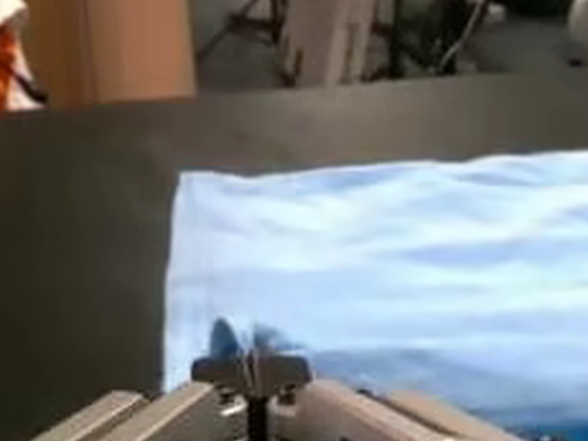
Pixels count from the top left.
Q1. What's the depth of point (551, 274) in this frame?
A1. approximately 35.2 cm

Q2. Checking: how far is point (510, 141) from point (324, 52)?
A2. approximately 224.1 cm

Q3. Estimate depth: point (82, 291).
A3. approximately 35.3 cm

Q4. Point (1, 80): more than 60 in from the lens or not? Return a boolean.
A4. false

